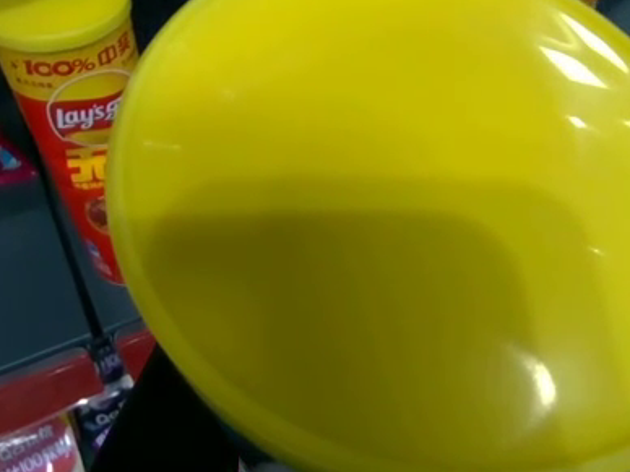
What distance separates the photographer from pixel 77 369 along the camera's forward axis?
13.85 inches

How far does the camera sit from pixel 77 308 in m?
0.37

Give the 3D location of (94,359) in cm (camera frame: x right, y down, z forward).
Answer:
(-15.1, 8.5, 35.5)

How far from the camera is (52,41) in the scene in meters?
0.23

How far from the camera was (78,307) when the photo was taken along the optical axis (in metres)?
0.37

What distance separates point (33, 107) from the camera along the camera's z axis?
0.26 m

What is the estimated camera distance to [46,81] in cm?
24.3

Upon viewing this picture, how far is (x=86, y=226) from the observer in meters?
0.33

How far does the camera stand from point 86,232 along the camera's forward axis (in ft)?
1.11

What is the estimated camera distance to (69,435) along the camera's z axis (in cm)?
65.2
